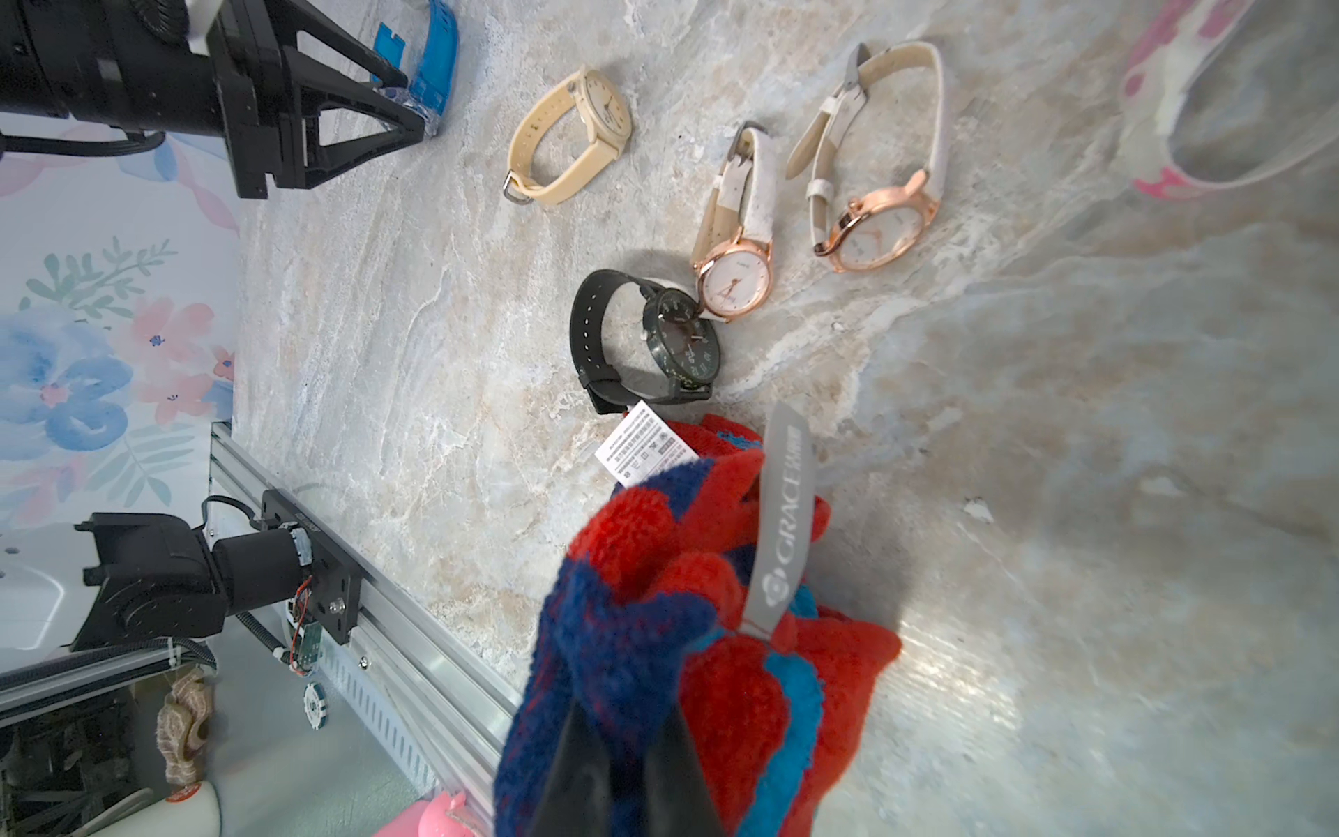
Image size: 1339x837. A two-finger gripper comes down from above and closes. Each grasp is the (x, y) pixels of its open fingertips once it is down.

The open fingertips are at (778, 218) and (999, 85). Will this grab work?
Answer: No

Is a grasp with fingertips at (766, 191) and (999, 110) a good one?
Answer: No

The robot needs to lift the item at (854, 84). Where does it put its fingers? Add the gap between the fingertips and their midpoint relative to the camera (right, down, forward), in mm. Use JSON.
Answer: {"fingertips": [[801, 113], [920, 253]], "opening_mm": 68, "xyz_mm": [77, -80, 167]}

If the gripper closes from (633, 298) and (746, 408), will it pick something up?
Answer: Yes

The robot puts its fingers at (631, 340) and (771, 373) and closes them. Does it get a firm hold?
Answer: Yes

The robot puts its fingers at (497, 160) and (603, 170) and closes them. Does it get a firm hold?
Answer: No

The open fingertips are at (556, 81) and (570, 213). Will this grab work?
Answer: Yes

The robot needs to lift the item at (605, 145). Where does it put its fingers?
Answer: [[549, 238], [595, 49]]

